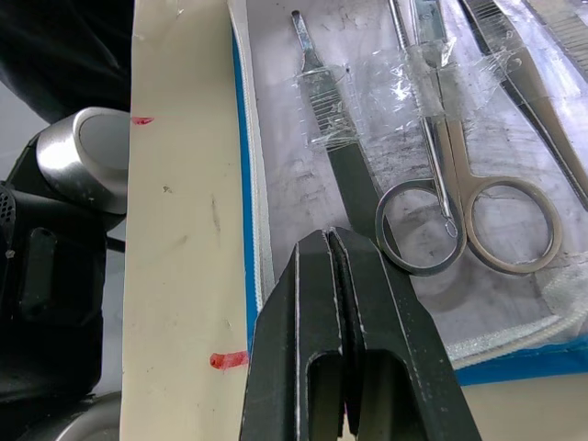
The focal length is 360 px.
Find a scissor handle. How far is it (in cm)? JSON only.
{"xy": [531, 190], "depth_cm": 9.7}
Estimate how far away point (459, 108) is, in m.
0.112
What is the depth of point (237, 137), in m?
0.120
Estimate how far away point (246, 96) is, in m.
0.126
